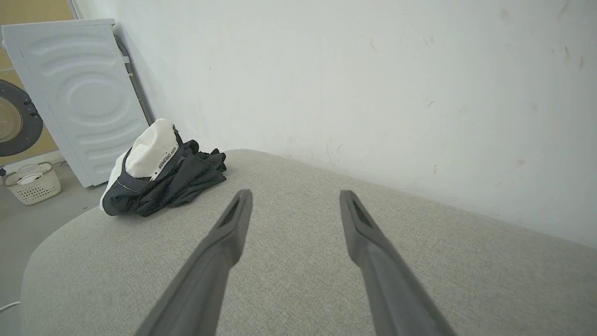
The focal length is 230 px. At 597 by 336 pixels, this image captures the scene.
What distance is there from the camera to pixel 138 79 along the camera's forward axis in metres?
1.481

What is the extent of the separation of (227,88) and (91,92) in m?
1.016

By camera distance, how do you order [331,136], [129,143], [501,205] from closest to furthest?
1. [501,205]
2. [331,136]
3. [129,143]

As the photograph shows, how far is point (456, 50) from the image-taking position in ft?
1.164

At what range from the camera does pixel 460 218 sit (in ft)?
1.081

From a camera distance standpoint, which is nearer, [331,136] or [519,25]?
[519,25]

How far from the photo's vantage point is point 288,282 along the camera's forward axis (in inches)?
9.53

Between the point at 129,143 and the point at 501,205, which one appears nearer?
the point at 501,205

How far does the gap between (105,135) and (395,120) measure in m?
1.635

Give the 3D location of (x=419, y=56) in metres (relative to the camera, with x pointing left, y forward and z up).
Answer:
(-0.214, 0.394, 0.192)

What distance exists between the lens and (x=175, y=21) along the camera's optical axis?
880 mm

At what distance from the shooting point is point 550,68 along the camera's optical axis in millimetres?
290

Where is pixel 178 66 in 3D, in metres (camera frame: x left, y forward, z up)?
(0.520, 1.010, 0.445)

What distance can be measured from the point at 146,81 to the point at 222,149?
2.640 ft

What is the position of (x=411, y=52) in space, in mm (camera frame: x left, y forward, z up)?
(-203, 399, 202)

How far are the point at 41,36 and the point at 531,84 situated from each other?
1838 mm

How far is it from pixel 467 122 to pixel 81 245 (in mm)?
666

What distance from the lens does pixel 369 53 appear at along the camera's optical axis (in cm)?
45.1

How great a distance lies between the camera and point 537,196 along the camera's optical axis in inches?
13.90

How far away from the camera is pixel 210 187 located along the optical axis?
44.8cm

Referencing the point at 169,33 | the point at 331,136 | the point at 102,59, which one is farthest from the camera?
the point at 102,59

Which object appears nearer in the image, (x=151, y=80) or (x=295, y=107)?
(x=295, y=107)

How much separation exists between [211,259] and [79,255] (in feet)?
1.349
